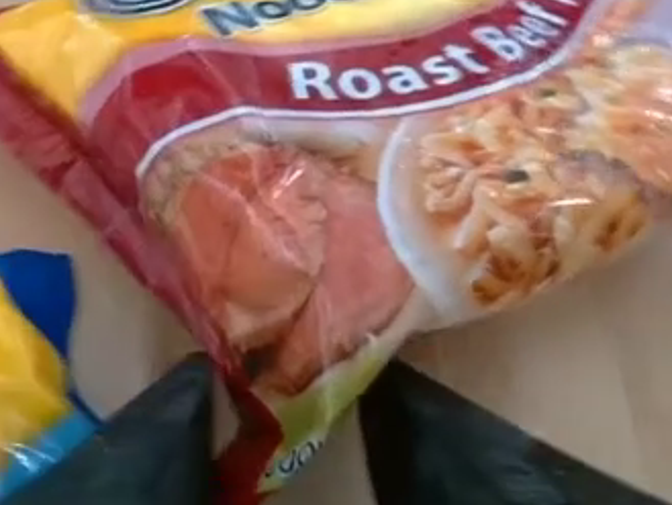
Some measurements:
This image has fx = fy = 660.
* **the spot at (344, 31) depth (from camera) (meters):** 0.109
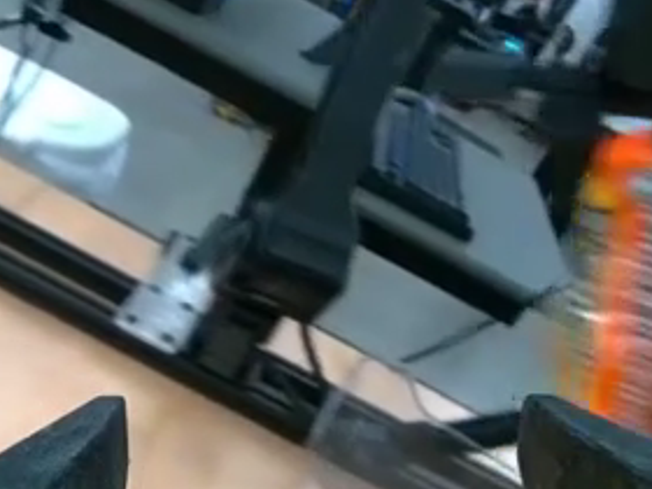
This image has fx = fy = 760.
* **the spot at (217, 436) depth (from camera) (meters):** 0.535
